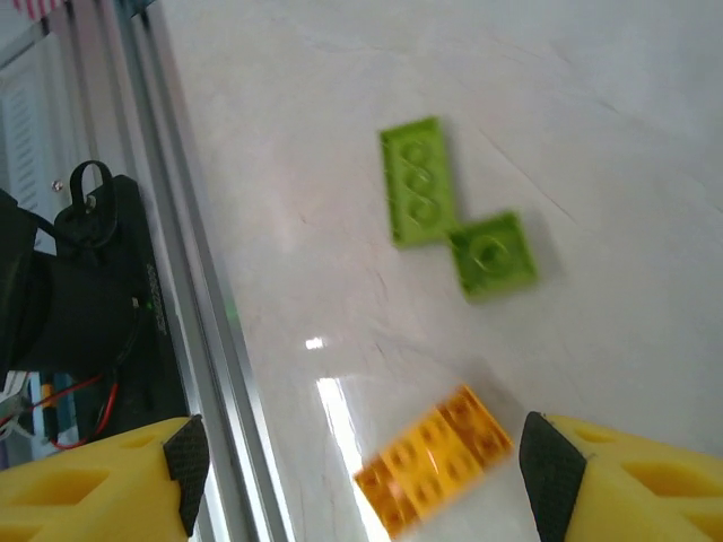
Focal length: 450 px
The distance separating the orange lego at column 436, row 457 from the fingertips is 0.097 meters.
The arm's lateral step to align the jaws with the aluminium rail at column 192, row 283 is 0.103 meters to the left.
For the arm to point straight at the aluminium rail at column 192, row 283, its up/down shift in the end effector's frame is 0.054 meters down.
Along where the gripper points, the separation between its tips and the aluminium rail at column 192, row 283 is 0.173 meters.
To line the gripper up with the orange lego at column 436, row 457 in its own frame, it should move 0.030 meters to the right and 0.072 meters down.
